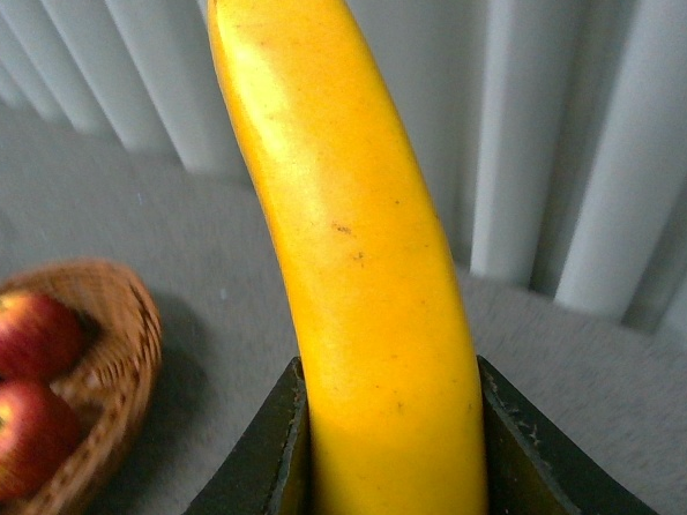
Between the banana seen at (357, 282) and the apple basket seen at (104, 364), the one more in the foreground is the banana.
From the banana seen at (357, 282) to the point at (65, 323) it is 385 millimetres.
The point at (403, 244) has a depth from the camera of 78 millimetres.
